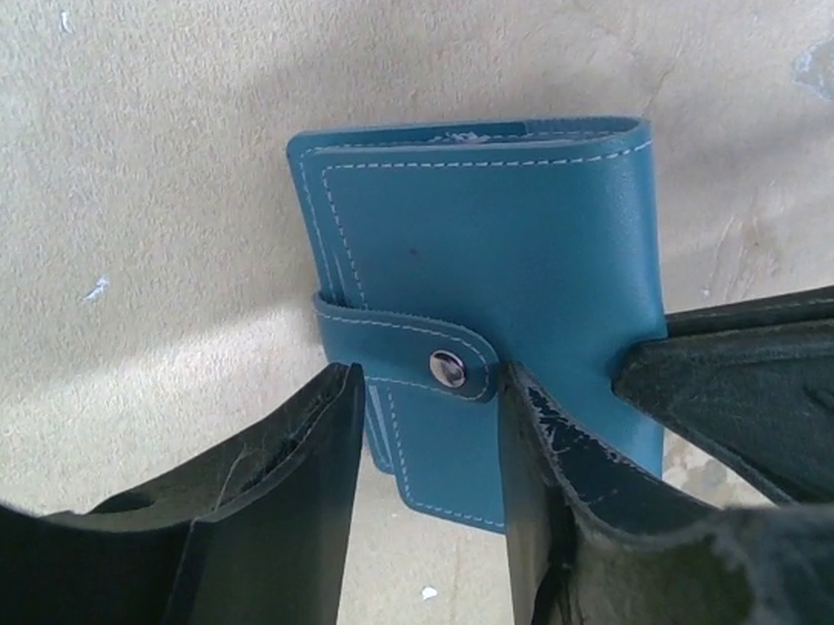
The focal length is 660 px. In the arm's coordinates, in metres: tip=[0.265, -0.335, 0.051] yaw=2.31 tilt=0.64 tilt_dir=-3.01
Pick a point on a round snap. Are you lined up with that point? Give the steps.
Round snap: pixel (446, 366)
Spot straight below the gripper: (428, 377)
Gap right in the image ≈ 0.003 m
Gap up in the image ≈ 0.004 m
Image right, in the arm's axes = (cos(yaw), sin(yaw)) = (cos(2.31), sin(2.31)) = (-0.674, 0.739)
Image up, in the arm's axes = (-sin(yaw), cos(yaw)) = (-0.739, -0.674)
Move = gap right × image right + gap up × image up = 0.003 × (-0.674, 0.739) + 0.004 × (-0.739, -0.674) = (-0.005, 0.000) m
Goal = tip + move = (0.265, -0.335) + (-0.005, 0.000) = (0.260, -0.335) m
Length of the move = √((-0.005)² + 0.000²) = 0.005 m
Lined up (within 0.02 m)? 0.005 < 0.02, so yes
